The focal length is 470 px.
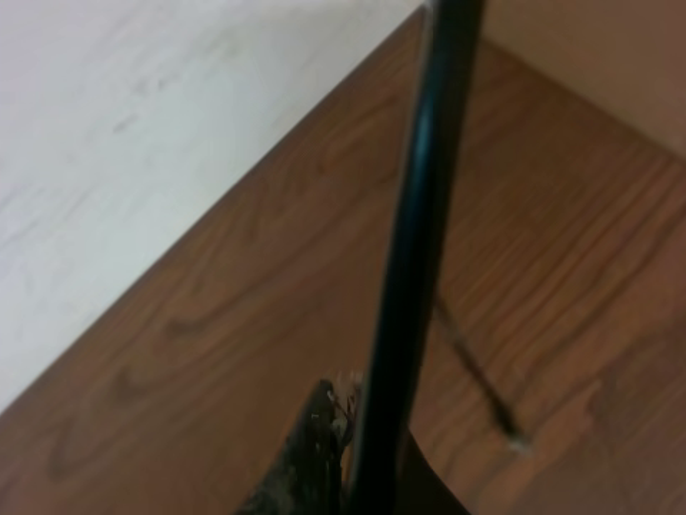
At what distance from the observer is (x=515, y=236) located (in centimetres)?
35.8

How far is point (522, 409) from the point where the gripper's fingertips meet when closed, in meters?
0.266

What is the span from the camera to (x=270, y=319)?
1.327 feet

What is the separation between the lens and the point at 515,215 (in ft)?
1.190

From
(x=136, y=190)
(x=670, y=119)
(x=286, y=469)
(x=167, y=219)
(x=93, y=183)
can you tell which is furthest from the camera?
(x=167, y=219)

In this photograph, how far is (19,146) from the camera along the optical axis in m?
0.313

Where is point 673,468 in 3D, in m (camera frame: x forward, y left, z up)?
(0.283, -0.201, -0.128)

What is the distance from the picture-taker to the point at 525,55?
38.8 cm

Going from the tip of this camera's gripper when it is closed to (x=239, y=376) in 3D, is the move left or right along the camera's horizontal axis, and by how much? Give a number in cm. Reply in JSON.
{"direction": "left", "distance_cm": 8.8}

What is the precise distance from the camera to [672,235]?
32.2cm

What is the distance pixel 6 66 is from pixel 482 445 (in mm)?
392

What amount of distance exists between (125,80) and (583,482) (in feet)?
1.350

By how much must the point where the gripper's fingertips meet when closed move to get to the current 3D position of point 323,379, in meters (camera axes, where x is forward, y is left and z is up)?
(0.277, 0.014, -0.063)

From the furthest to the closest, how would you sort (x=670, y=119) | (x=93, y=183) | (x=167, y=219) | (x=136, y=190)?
(x=167, y=219) > (x=136, y=190) > (x=93, y=183) > (x=670, y=119)

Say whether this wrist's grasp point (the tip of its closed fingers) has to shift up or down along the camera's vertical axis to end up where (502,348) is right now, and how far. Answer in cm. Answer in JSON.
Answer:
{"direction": "down", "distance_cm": 3.1}

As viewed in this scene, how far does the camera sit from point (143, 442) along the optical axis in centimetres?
40.8

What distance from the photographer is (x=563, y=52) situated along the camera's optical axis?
34.8 cm

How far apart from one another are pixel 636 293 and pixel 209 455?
1.144 feet

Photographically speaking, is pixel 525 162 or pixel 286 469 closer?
pixel 286 469

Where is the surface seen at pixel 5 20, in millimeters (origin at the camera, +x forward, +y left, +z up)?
(262, 195, 137)

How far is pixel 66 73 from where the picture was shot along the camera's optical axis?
0.300 meters

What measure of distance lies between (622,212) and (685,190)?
0.043m

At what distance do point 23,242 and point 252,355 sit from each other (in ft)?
0.669

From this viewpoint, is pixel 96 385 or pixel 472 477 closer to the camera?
pixel 472 477

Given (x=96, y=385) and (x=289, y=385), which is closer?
(x=289, y=385)

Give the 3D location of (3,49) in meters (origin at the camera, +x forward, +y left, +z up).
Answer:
(0.270, 0.202, 0.124)

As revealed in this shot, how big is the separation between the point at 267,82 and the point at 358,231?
0.501 ft
